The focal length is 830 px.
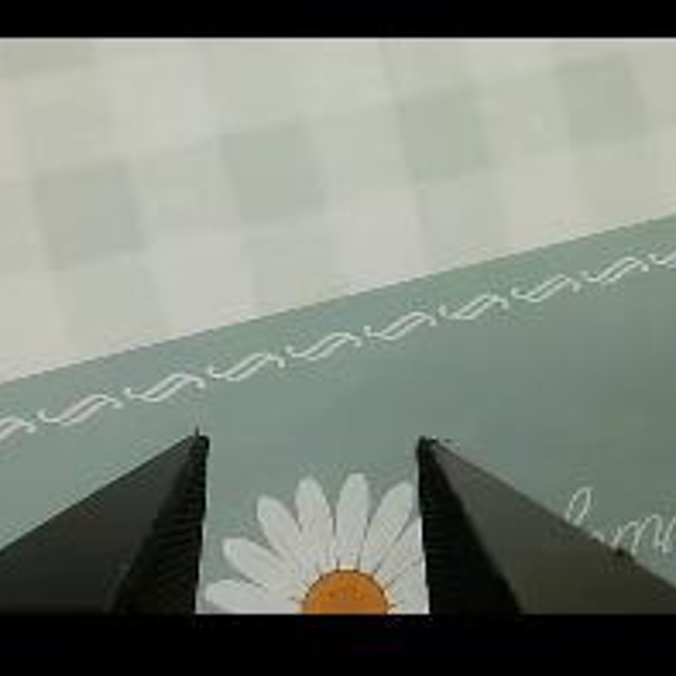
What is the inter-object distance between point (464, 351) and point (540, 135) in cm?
10.6

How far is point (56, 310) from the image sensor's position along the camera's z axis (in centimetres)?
33.4

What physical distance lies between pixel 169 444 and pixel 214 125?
5.36 inches

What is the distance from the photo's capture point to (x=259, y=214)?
352 millimetres

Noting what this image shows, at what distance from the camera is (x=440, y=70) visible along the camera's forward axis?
0.371 meters

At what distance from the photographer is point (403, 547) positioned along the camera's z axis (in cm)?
35.8

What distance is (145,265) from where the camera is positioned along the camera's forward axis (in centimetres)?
34.2

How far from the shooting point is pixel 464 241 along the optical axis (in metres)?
0.370

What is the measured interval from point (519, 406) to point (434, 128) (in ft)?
0.428

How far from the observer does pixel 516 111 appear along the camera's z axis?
0.377m

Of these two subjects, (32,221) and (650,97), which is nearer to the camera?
(32,221)

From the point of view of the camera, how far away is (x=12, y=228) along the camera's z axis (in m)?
0.332

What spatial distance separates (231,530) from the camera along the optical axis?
345 mm

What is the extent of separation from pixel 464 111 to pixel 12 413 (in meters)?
0.234

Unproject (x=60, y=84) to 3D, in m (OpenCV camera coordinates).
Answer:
(-0.115, -0.105, 0.338)

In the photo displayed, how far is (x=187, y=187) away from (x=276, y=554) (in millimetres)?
160

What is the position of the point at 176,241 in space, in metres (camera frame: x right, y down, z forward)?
(-0.068, -0.040, 0.345)

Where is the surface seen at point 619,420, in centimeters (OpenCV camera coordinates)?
(12.9, 3.8, 38.1)

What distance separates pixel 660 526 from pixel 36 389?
28.4 cm
